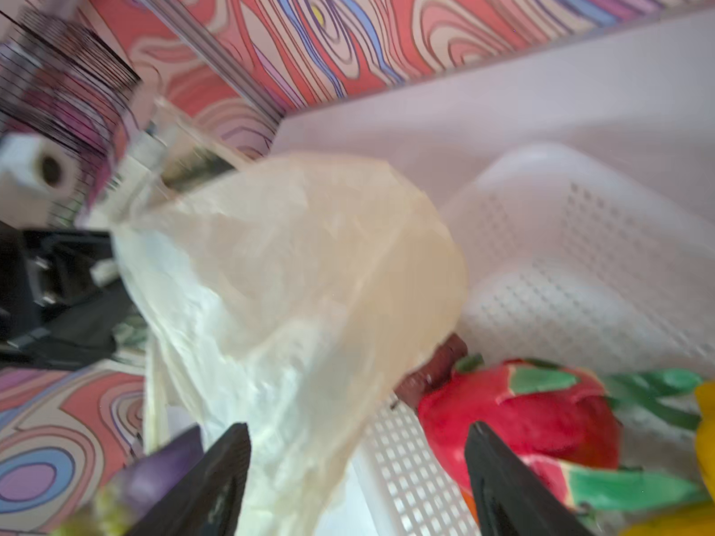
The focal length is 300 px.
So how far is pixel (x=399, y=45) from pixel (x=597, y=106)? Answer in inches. 12.3 inches
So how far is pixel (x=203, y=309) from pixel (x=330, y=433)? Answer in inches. 3.4 inches
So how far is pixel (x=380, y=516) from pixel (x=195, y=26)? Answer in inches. 31.5 inches
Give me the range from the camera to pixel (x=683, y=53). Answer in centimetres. 29.4 centimetres
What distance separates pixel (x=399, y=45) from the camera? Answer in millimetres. 492 millimetres
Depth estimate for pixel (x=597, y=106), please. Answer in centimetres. 32.3 centimetres
